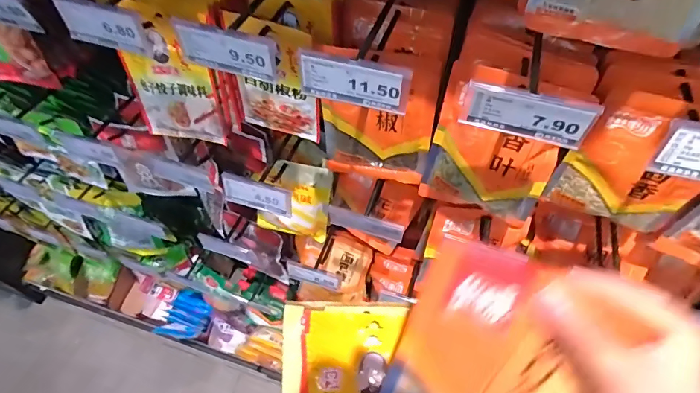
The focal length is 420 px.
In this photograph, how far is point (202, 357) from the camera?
1.487 metres

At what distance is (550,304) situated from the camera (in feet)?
0.802

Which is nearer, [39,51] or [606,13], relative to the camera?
[606,13]

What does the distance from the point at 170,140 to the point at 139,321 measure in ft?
3.314

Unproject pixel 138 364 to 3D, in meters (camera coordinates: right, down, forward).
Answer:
(-0.778, 0.618, 1.516)

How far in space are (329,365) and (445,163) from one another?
10.82 inches

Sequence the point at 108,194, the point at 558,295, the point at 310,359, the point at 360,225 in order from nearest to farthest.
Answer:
the point at 558,295 < the point at 310,359 < the point at 360,225 < the point at 108,194

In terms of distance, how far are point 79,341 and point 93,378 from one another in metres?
0.162

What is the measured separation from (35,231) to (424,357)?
1.270m

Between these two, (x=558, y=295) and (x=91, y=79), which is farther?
(x=91, y=79)

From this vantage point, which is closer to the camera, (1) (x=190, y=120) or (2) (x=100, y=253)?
(1) (x=190, y=120)

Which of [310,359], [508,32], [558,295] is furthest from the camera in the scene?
[508,32]

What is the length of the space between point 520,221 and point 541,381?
11.22 inches

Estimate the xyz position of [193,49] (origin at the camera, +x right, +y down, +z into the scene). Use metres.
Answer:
(-0.154, -0.144, 0.409)

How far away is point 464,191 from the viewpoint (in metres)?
0.510

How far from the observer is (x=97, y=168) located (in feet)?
2.604

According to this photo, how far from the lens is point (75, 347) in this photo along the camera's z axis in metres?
1.524

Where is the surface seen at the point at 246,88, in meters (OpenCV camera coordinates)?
(-0.137, -0.144, 0.557)

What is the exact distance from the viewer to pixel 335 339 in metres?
0.353

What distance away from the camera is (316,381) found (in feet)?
1.120

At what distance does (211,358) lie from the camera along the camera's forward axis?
1.484 meters

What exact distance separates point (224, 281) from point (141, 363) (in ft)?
2.415

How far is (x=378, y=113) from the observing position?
19.91 inches
